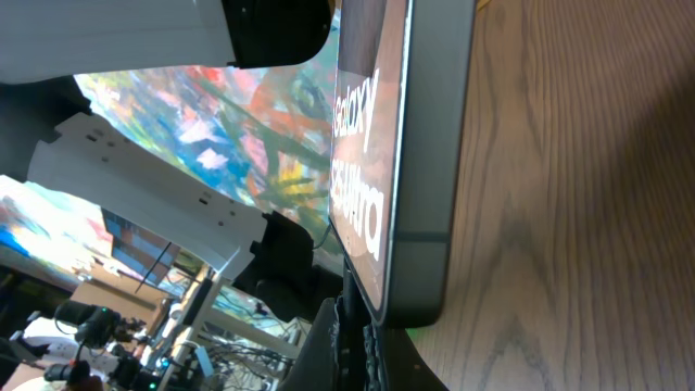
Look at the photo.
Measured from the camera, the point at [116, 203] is 0.30 m away.
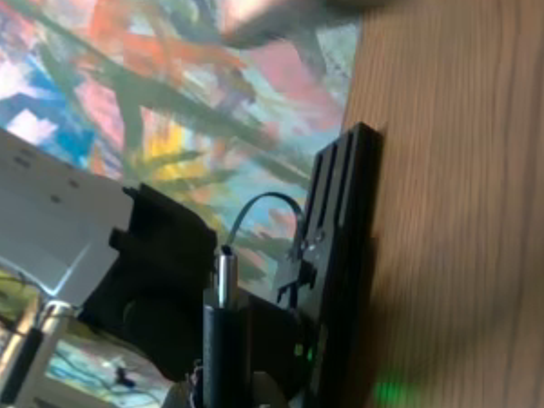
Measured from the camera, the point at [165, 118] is 1.12 m away.
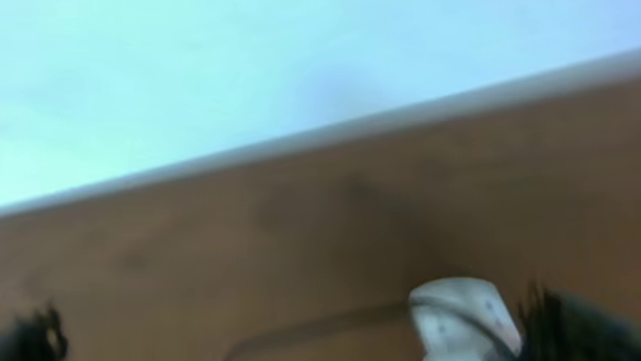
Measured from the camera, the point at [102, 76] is 0.42 m away.
